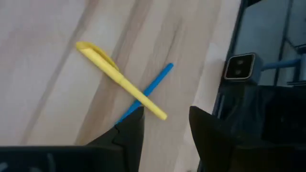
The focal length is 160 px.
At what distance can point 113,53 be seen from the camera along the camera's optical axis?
0.656 ft

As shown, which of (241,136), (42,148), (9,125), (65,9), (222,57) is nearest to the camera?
(42,148)

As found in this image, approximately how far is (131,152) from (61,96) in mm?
138

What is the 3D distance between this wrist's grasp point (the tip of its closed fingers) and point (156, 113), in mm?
97

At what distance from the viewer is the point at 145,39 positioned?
0.732ft

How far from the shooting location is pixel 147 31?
225 mm

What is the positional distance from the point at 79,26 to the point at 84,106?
0.096 metres

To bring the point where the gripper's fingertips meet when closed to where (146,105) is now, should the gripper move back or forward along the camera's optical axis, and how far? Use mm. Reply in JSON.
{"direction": "forward", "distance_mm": 90}

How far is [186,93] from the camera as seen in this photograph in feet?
0.822

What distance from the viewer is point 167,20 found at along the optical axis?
243 mm

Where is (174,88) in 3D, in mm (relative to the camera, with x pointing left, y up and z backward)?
(-32, -1, -240)

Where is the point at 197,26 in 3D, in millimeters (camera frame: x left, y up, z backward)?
(-76, 107, -271)

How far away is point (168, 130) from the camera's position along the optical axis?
230mm

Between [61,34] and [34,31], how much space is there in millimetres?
25

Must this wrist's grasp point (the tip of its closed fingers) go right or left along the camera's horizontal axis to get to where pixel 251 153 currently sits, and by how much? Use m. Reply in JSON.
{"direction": "right", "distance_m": 0.021}

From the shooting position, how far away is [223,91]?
289 mm

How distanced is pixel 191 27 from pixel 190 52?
45mm

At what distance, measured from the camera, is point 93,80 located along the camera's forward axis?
7.35 inches

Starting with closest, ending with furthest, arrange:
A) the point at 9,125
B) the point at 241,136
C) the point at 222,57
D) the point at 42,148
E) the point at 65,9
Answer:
the point at 42,148, the point at 241,136, the point at 9,125, the point at 65,9, the point at 222,57

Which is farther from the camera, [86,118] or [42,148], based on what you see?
[86,118]

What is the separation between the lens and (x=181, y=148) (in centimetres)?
23.8

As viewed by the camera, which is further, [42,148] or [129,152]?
[129,152]

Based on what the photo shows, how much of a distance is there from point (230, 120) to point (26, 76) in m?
0.314

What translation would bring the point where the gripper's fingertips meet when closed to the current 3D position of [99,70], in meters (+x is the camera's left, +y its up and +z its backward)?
(0.078, 0.039, -0.081)

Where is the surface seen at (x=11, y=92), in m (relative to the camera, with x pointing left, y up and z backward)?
(0.140, -0.005, -0.150)

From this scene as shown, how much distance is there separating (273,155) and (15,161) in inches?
2.53
